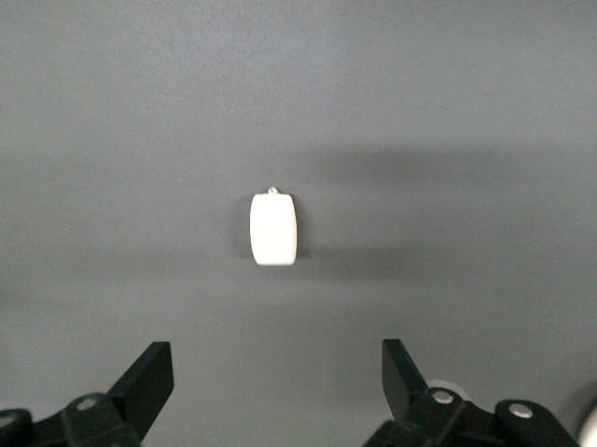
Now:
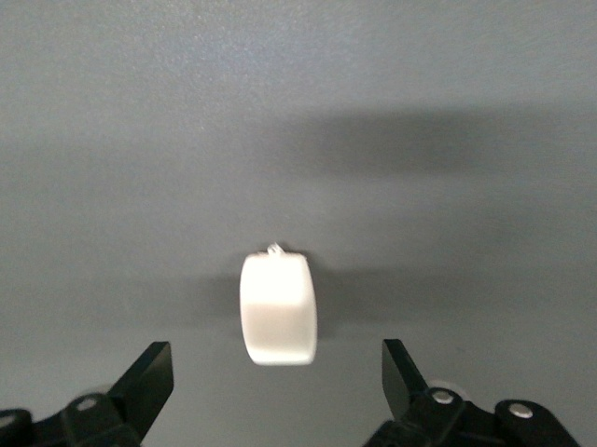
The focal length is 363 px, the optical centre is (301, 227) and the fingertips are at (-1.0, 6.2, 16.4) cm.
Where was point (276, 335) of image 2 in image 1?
[272, 244]
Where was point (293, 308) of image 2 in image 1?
[284, 227]
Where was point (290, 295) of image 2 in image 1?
[282, 218]
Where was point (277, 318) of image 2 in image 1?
[273, 232]
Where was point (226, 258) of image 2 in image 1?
[236, 198]
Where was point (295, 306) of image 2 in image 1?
[285, 226]
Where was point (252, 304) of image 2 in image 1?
[257, 223]
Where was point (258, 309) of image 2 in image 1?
[261, 226]
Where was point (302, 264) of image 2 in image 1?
[290, 200]
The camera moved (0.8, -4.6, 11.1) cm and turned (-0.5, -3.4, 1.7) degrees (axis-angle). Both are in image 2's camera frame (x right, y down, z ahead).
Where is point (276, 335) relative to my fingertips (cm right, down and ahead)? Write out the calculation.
Match in image 1: (272, 244)
Lens distortion: small
Without the rotation = (272, 244) rotated by (0.5, 3.4, -1.7) degrees = (294, 241)
Parallax in y = 241 - 335 = -94 px
Pixels from centre = 241 - 227 = 14 px
Depth = (focal length * move down - pixels from centre * move ahead) / parallax = (363 * (-4.6) - 14 * 11.1) / (-94) = (-1669.8 - 155.4) / (-94) = -1825.2 / (-94) = 19.4 cm
Right of the camera = (x - centre x) * depth / focal length = (276 - 301) * 19.4 / 363 = -1.3 cm
Down from the camera = (y - centre y) * depth / focal length = (335 - 227) * 19.4 / 363 = 5.8 cm
Offset = (right, down, depth) - fingertips = (-1.3, 5.8, 19.4) - (-1.0, 6.2, 16.4) = (-0.3, -0.4, 3.0) cm
If I closed now, would that point be between the fingertips? no
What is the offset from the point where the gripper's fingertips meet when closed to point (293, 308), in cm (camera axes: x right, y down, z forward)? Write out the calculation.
Match in image 1: (284, 227)
Lens distortion: small
Without the rotation = (284, 227) rotated by (0.5, 3.4, -1.7) degrees = (306, 224)
Parallax in y = 224 - 308 = -84 px
Pixels from centre = 224 - 227 = -3 px
Depth = (focal length * move down - pixels from centre * move ahead) / parallax = (363 * (-4.6) - (-3) * 11.1) / (-84) = (-1669.8 - (-33.3)) / (-84) = -1636.5 / (-84) = 19.5 cm
Right of the camera = (x - centre x) * depth / focal length = (293 - 301) * 19.5 / 363 = -0.4 cm
Down from the camera = (y - centre y) * depth / focal length = (308 - 227) * 19.5 / 363 = 4.4 cm
Offset = (right, down, depth) - fingertips = (-0.4, 4.4, 19.5) - (-1.0, 6.2, 16.4) = (0.6, -1.8, 3.1) cm
If I closed now, would that point be between the fingertips? no
